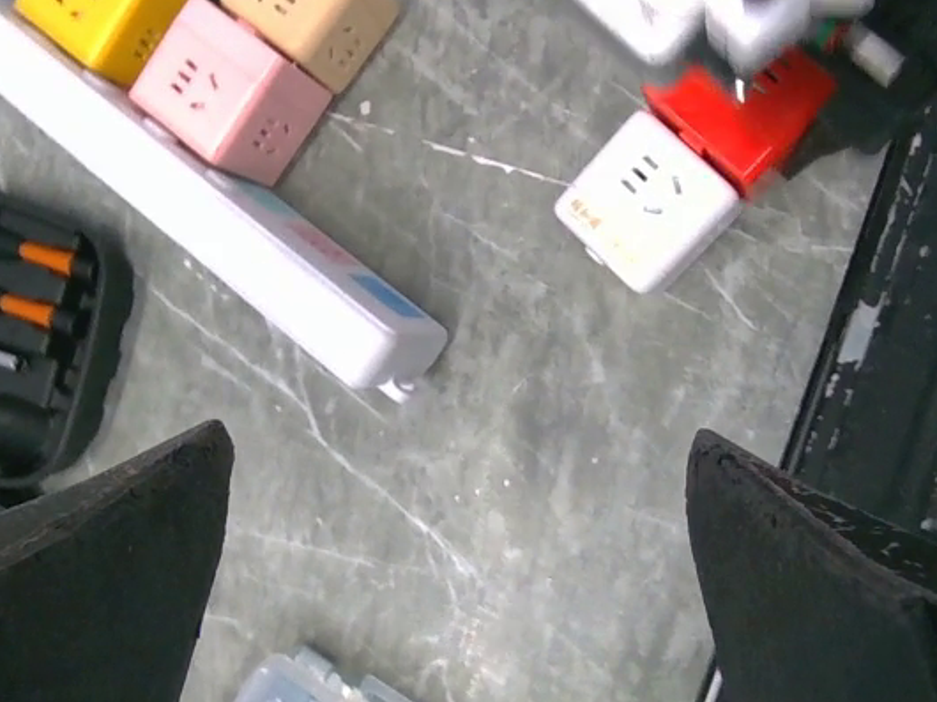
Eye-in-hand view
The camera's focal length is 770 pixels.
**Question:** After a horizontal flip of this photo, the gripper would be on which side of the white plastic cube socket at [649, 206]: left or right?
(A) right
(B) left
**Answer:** (A) right

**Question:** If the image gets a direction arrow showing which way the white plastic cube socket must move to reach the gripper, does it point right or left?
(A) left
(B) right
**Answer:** (A) left

